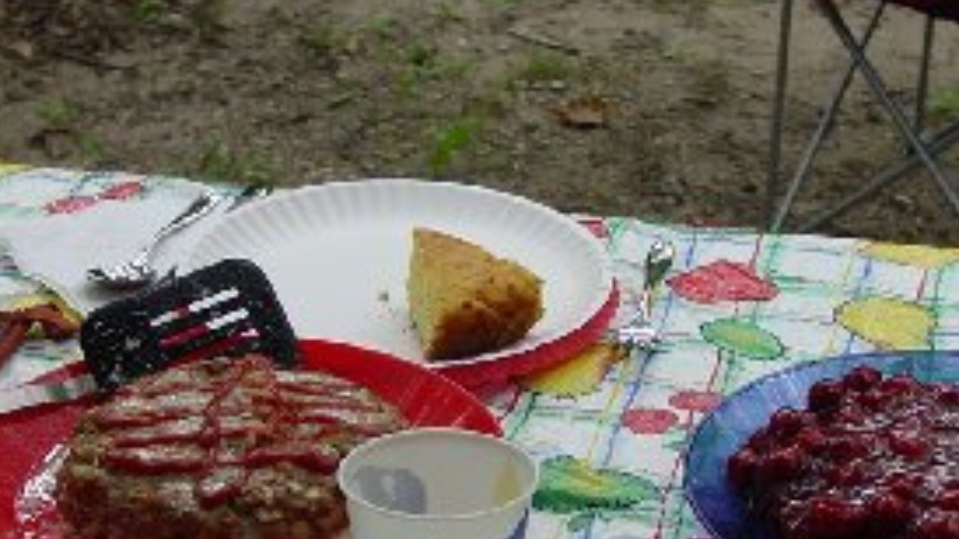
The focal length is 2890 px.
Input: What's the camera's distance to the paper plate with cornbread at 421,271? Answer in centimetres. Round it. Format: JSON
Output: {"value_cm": 142}
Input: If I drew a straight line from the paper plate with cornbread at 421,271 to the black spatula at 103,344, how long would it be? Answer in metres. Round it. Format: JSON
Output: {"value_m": 0.17}
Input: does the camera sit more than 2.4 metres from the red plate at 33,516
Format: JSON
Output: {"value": false}
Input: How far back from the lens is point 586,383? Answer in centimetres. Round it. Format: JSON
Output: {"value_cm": 140}
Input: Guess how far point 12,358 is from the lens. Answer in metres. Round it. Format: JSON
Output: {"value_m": 1.43}
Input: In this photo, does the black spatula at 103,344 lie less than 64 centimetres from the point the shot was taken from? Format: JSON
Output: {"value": false}
